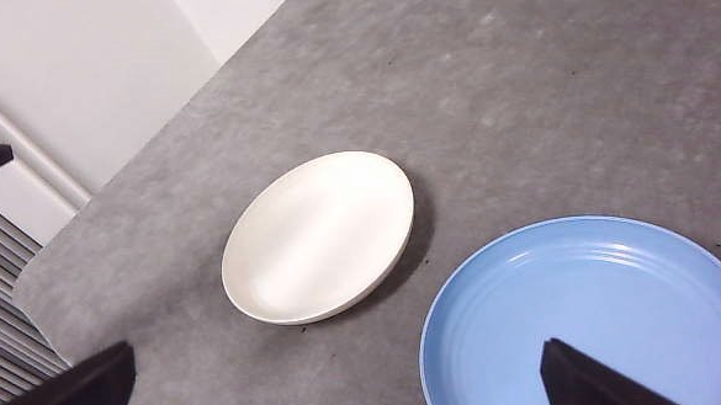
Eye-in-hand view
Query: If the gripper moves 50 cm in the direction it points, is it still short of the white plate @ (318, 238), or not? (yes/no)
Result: no
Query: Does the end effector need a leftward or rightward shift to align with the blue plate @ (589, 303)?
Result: right
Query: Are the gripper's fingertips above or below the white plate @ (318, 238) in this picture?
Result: below
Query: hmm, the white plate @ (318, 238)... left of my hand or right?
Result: left
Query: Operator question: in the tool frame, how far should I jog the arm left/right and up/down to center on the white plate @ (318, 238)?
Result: left: 1.9 cm, down: 13.6 cm
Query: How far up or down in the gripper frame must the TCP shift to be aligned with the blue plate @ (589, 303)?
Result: down: 11.4 cm
